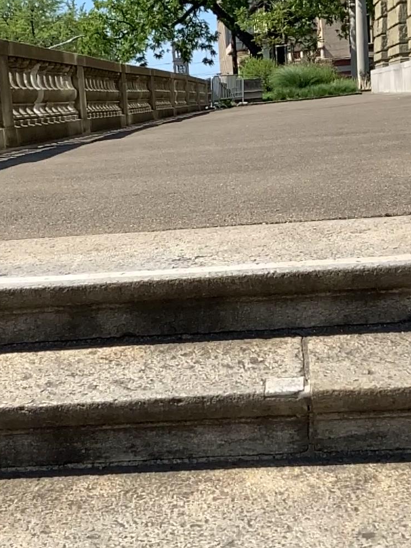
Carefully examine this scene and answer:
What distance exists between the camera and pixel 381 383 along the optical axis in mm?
1587

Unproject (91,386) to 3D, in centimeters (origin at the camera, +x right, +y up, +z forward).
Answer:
(-21, -21, 169)

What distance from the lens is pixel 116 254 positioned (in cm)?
205

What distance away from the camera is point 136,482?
62.8 inches

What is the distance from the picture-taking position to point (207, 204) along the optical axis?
2696 mm

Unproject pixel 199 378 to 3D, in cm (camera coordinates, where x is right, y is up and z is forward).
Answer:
(-1, -19, 167)

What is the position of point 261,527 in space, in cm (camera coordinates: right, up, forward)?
(9, -39, 139)

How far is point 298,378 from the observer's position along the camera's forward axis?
1632mm

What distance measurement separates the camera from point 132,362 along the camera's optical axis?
176cm

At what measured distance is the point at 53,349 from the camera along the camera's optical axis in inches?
73.8

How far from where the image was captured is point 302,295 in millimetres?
1892

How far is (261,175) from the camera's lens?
3.18 metres
